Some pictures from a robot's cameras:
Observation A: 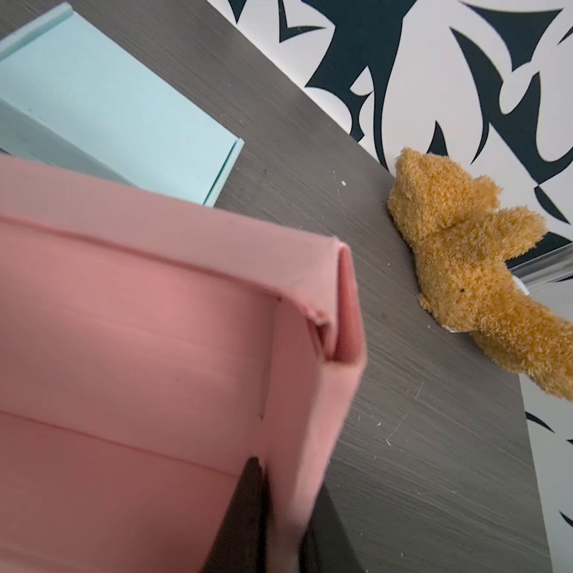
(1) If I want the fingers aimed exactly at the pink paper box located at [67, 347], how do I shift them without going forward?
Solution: It needs 3.1 inches left and 0.6 inches up.
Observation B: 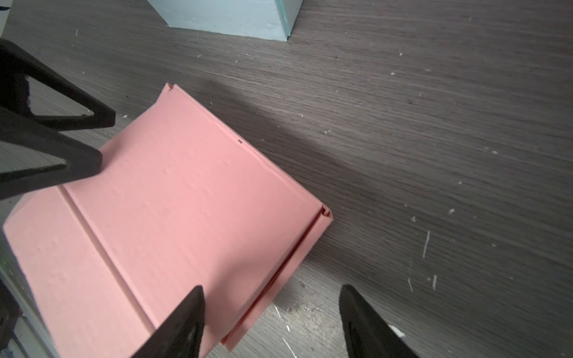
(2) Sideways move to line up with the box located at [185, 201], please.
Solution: 2.0 inches left, more or less.
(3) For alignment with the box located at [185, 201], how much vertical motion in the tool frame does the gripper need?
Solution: Move 0.9 inches up.
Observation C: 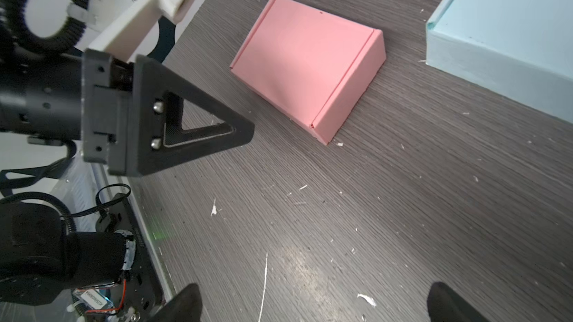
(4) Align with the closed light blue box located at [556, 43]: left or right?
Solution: Confirmed: right.
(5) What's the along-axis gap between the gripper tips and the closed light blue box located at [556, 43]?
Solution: Close to 4.0 inches.
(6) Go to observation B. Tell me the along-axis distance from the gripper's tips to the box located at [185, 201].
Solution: 1.6 inches forward.
